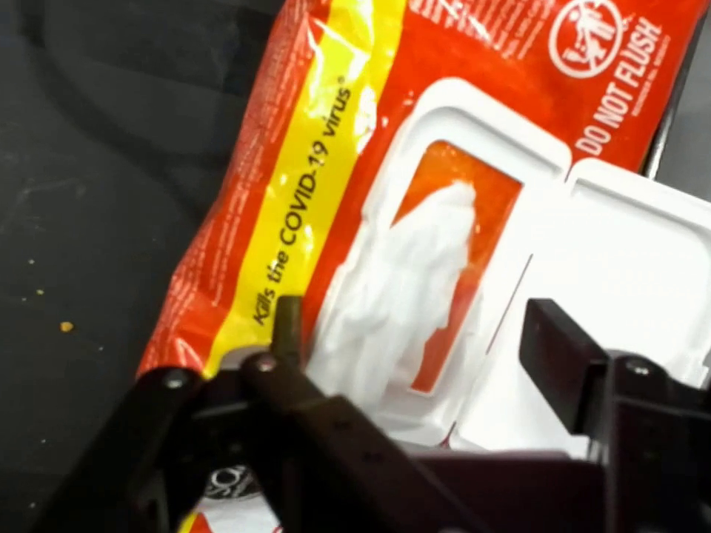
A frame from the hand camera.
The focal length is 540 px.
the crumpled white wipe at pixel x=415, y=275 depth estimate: 16.4 centimeters
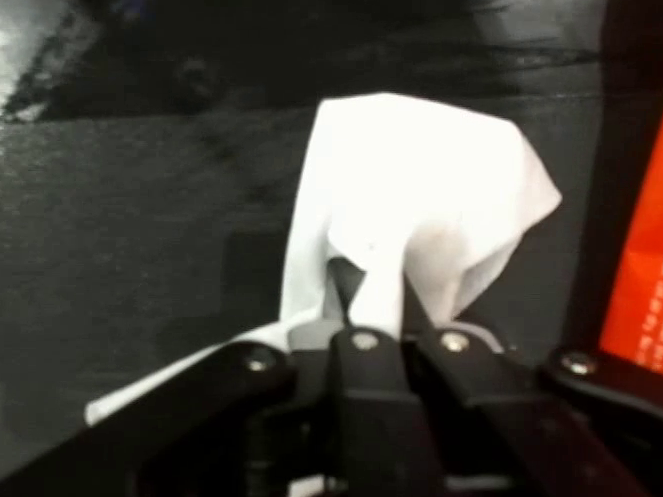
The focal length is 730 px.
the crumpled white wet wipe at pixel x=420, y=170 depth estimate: 15.1 centimeters
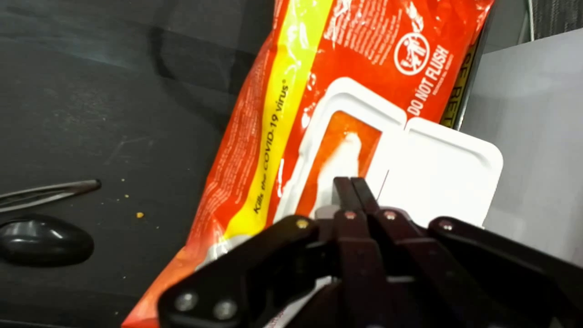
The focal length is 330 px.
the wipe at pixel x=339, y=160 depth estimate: 19.5 centimeters
